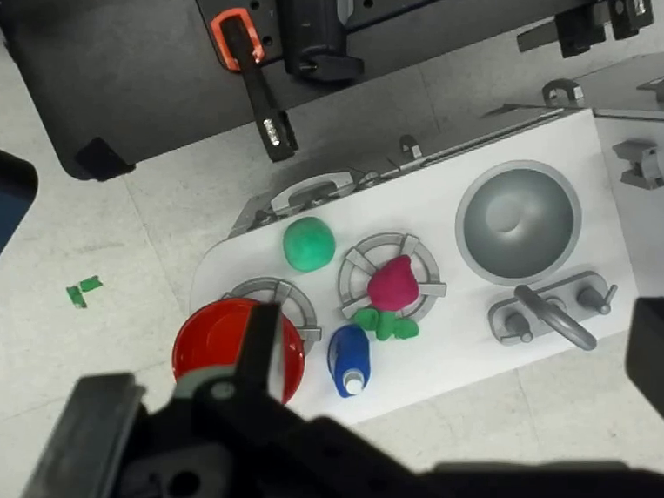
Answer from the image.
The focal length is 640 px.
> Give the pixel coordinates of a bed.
I can't answer that: there isn't a bed in the photo.
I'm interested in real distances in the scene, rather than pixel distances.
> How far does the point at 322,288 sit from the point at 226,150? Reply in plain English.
approx 1.7 feet
